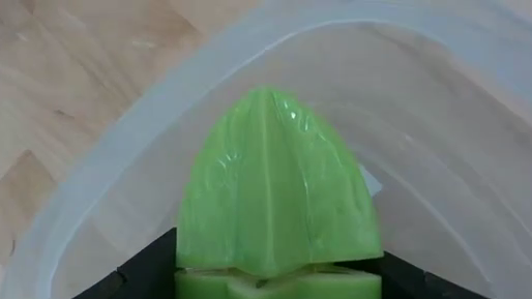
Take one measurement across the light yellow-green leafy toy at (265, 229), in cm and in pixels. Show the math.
True span ~ 4.8 cm
Opposite edges: (178, 228), (378, 232)
Span in pixels = sqrt((378 - 178)**2 + (232 - 228)**2) = 200 px
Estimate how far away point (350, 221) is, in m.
0.08
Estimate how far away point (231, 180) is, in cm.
8.2
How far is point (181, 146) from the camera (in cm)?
14.0
